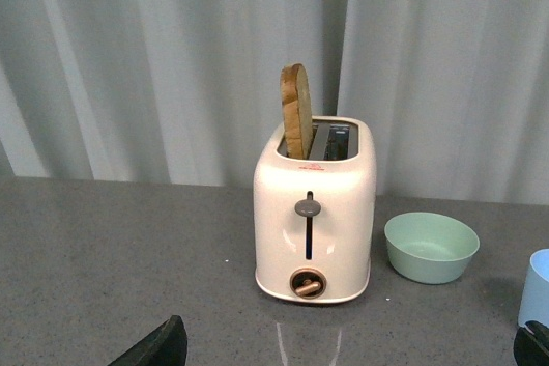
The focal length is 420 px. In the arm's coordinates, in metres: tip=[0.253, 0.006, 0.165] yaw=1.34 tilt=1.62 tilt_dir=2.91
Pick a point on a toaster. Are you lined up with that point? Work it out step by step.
Toaster: at (314, 203)
Where the gripper would land if lowered vertically: below the image
Error right in the image ≈ -0.001 m
Error up in the image ≈ 0.278 m
Image right, in the arm's axes = (cos(yaw), sin(yaw)) = (cos(1.34), sin(1.34)) = (0.229, 0.973)
Image up, in the arm's axes = (-sin(yaw), cos(yaw)) = (-0.973, 0.229)
Move = error right × image right + error up × image up = -0.001 × (0.229, 0.973) + 0.278 × (-0.973, 0.229) = (-0.271, 0.063) m
Target = tip + move = (0.253, 0.006) + (-0.271, 0.063) = (-0.018, 0.069) m
Length of the move = √((-0.271)² + 0.063²) = 0.278 m
Lined up (within 0.02 m)? 0.278 ≥ 0.02, so no
